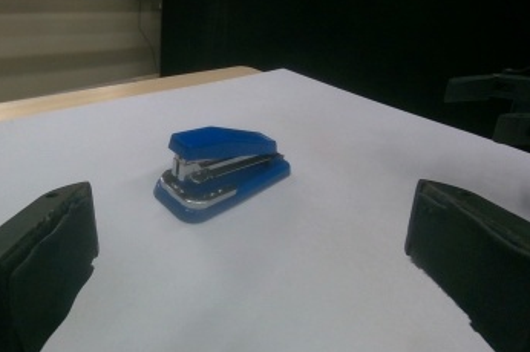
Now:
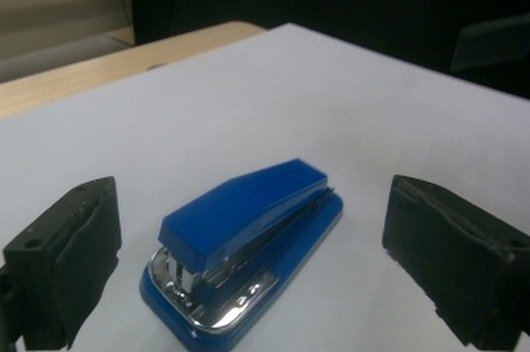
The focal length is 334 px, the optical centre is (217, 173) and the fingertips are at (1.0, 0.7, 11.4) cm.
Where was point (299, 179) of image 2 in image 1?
[256, 137]
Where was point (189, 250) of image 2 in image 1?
[182, 146]
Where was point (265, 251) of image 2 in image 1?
[231, 175]
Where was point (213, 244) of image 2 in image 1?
[195, 145]
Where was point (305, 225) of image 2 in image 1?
[261, 172]
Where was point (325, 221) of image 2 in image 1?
[275, 172]
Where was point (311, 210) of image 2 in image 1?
[265, 164]
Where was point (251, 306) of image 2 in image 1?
[218, 201]
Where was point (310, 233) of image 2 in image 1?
[263, 176]
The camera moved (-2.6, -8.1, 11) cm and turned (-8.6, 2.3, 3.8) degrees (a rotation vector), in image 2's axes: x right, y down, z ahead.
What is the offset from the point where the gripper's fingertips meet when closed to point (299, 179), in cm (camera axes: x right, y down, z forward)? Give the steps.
Match in image 1: (256, 137)
Lens distortion: small
With the camera's turn undone = (256, 137) rotated by (8.6, -2.3, -3.8) degrees = (239, 83)
Disparity in y = 83 - 179 = -96 px
Pixels from centre = 83 - 173 = -90 px
Depth = (focal length · move down - pixels from centre · move ahead) / disparity = (334 · (-8.1) - (-90) · 11) / (-96) = (-2705.4 - (-990)) / (-96) = -1715.4 / (-96) = 17.9 cm
Right of the camera = (x - centre x) · depth / focal length = (299 - 217) · 17.9 / 334 = 4.4 cm
Down from the camera = (y - centre y) · depth / focal length = (179 - 173) · 17.9 / 334 = 0.3 cm
Offset = (right, down, depth) - fingertips = (4.4, 0.3, 17.9) - (1.0, 0.7, 11.4) = (3.4, -0.4, 6.5) cm
Would the fingertips close on that exact spot? no
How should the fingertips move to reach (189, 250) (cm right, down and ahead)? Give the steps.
Match in image 1: (182, 146)
Lens distortion: small
With the camera's turn undone = (182, 146) rotated by (8.6, -2.3, -3.8) degrees = (164, 97)
Disparity in y = 97 - 250 = -153 px
Pixels from centre = 97 - 173 = -76 px
Depth = (focal length · move down - pixels from centre · move ahead) / disparity = (334 · (-8.1) - (-76) · 11) / (-153) = (-2705.4 - (-836)) / (-153) = -1869.4 / (-153) = 12.2 cm
Right of the camera = (x - centre x) · depth / focal length = (189 - 217) · 12.2 / 334 = -1.0 cm
Down from the camera = (y - centre y) · depth / focal length = (250 - 173) · 12.2 / 334 = 2.8 cm
Offset = (right, down, depth) - fingertips = (-1.0, 2.8, 12.2) - (1.0, 0.7, 11.4) = (-2.0, 2.1, 0.8) cm
Would the fingertips close on that exact spot? no
